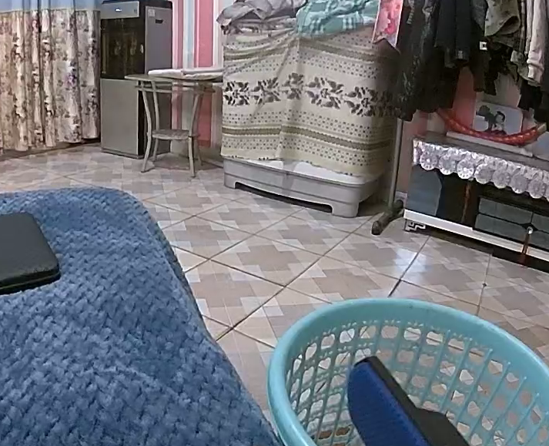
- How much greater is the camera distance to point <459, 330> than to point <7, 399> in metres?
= 0.16
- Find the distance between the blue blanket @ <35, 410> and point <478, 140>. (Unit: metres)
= 2.23
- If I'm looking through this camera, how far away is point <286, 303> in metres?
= 1.42
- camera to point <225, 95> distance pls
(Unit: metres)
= 2.31
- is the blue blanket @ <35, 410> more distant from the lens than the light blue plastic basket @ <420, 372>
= No
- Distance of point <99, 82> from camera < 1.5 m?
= No
